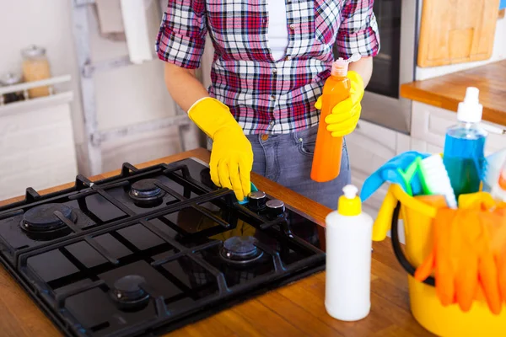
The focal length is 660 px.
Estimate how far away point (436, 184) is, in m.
0.89
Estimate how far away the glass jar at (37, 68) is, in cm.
262.7
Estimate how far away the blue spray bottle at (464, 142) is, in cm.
92.8
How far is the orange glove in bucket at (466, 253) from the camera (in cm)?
83.0
